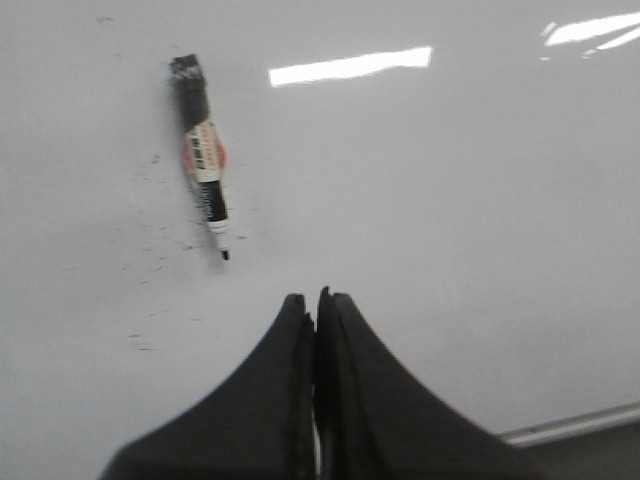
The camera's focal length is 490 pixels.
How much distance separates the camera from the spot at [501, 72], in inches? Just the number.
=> 14.5
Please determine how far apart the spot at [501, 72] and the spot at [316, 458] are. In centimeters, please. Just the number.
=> 34.8
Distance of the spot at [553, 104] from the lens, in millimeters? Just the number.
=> 379
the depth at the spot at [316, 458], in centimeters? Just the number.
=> 8.4
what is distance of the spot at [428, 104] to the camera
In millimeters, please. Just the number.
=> 366
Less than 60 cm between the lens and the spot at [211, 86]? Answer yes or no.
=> yes
